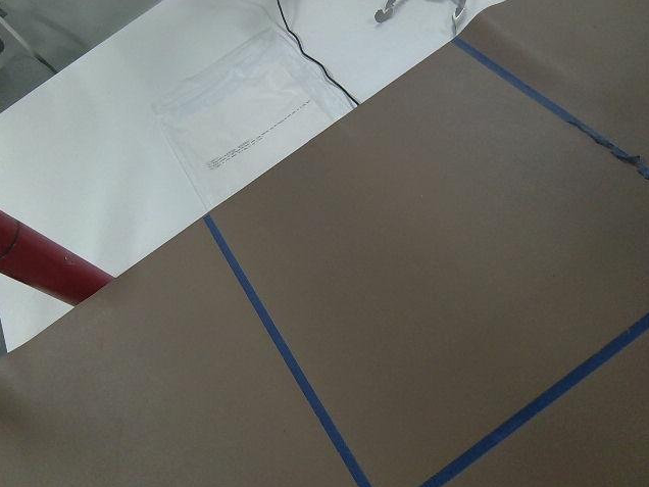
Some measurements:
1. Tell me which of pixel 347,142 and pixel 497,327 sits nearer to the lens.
pixel 497,327
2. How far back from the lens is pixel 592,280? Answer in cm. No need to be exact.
44
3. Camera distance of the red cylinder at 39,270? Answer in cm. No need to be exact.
58
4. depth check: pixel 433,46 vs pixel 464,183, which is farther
pixel 433,46
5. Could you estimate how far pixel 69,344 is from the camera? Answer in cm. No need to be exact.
57
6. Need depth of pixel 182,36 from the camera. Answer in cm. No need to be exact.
98
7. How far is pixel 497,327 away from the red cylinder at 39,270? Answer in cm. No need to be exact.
53
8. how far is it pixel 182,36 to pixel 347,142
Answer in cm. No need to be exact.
58
